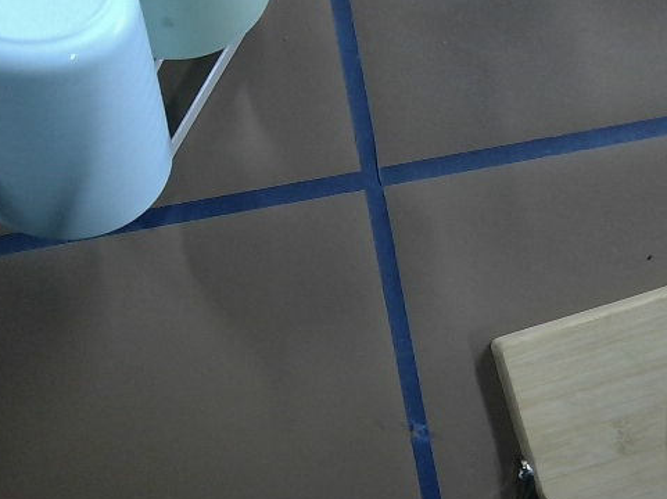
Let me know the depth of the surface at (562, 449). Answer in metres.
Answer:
0.324
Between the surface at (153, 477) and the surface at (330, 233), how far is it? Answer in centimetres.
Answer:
15.4
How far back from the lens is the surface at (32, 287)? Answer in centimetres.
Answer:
32.6
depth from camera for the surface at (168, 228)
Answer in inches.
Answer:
13.0
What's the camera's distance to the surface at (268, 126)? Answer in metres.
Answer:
0.333
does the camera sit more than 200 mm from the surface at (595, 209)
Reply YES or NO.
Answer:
YES
